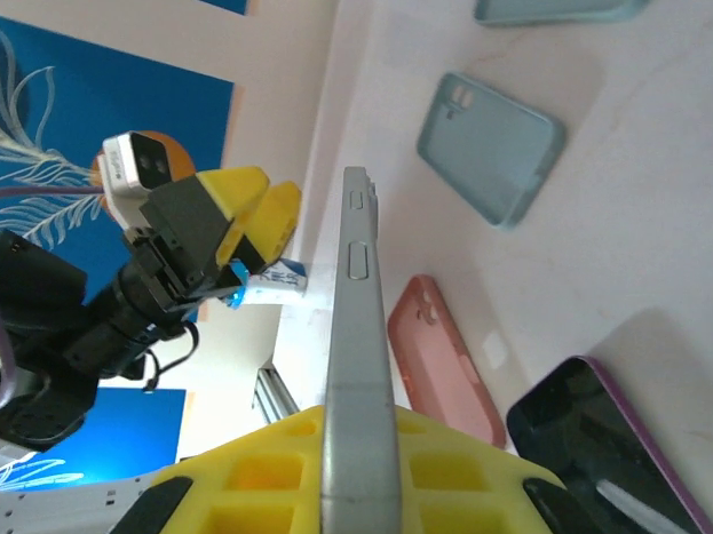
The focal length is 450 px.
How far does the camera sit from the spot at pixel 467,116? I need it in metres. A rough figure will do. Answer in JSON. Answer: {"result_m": 0.35}
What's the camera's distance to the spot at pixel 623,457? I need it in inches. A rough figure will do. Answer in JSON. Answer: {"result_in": 8}
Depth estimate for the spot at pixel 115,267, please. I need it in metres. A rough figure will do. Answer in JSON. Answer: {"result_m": 0.71}
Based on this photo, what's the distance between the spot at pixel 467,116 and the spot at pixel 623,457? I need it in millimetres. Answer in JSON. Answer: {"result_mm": 256}
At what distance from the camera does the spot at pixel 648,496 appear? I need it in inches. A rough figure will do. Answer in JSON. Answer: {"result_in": 7}
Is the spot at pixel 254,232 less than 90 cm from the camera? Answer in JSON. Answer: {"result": true}
